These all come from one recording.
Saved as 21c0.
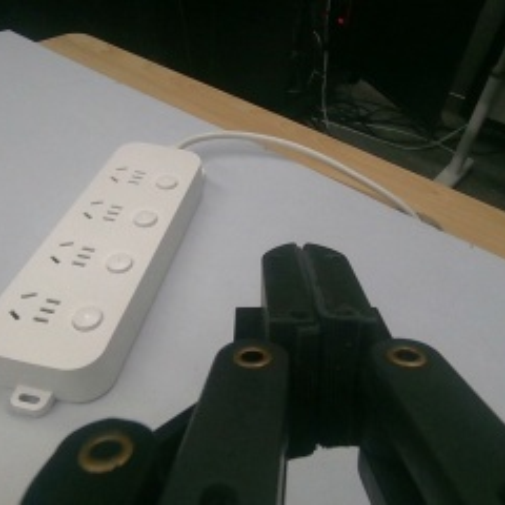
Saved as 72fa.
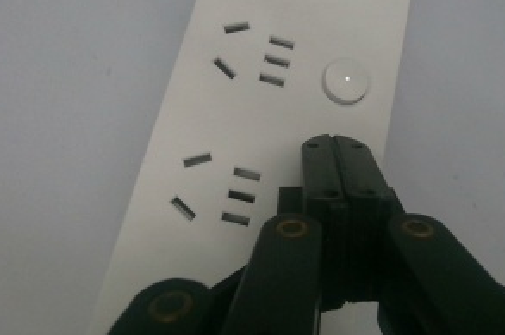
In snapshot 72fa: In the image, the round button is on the right.
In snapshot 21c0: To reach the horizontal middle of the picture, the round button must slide right.
